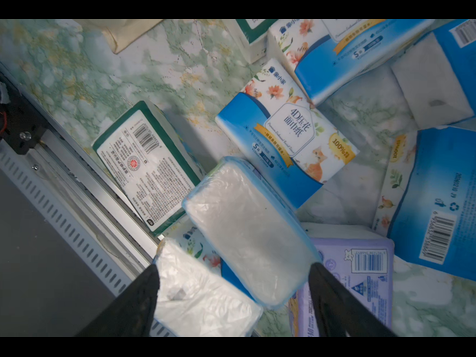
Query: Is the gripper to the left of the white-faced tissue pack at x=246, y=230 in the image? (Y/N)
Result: Y
